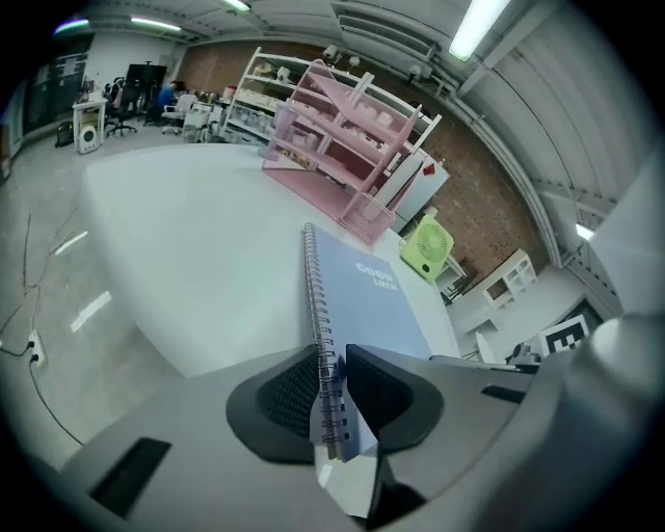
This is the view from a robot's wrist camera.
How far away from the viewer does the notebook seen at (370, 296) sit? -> 167 millimeters
